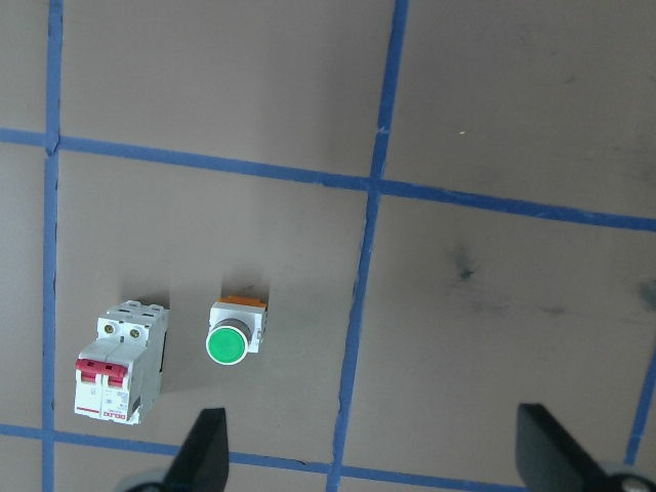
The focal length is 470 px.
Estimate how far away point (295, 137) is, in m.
0.344
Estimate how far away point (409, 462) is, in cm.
39.3
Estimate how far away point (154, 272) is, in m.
0.362
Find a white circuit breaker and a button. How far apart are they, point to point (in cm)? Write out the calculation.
White circuit breaker: at (119, 362), depth ≈ 30.5 cm
Button: at (235, 332), depth ≈ 30.9 cm
Offset in the image plane ≈ 7.6 cm
Depth offset = 30.9 - 30.5 = 0.4 cm
Distance = √(offset in the image plane² + depth offset²) = √(7.6² + 0.4²) = 7.6 cm
